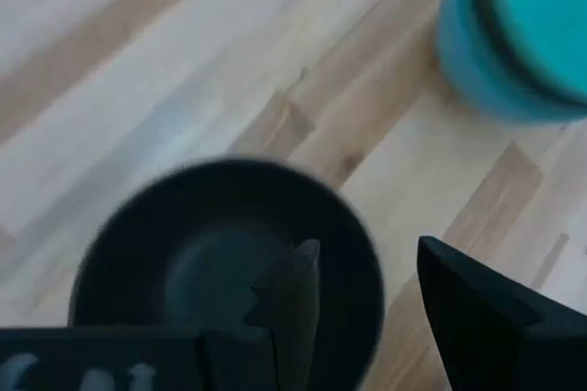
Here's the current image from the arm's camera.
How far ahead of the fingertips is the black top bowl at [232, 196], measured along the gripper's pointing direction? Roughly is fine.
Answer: Still 11 cm.
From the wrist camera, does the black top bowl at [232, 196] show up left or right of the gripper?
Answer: Pretty sure it's left.
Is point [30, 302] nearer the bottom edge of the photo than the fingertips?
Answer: Yes.
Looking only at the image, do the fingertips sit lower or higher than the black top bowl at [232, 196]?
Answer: In the image, the fingertips appear lower than the black top bowl at [232, 196].
